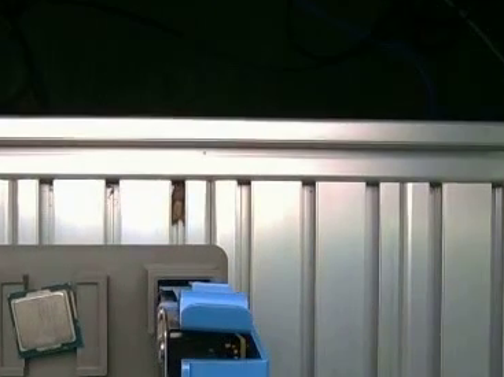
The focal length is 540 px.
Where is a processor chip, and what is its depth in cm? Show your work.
Pixel: (43, 314)
Edge pixels: (39, 290), (51, 352)
Size in the image = √((51 − 39)² + (352 − 290)²) = 63 px
True size ≈ 3.6 cm
Distance = focal length × true size / size in the image = 540 × 3.6 / 63 = 30.9 cm
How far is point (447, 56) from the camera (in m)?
1.157
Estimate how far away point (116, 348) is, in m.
0.321
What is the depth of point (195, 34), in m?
1.129
